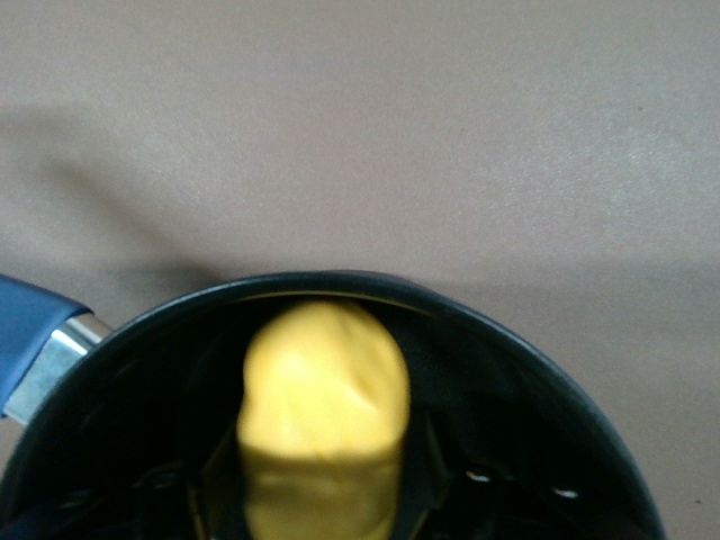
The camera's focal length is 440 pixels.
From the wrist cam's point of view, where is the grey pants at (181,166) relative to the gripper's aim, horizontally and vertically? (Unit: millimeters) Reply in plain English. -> I can't tell, because I don't see any grey pants.
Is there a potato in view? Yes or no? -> yes
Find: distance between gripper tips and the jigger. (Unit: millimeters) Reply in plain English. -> I'd need a view that shows the jigger, and this one doesn't.
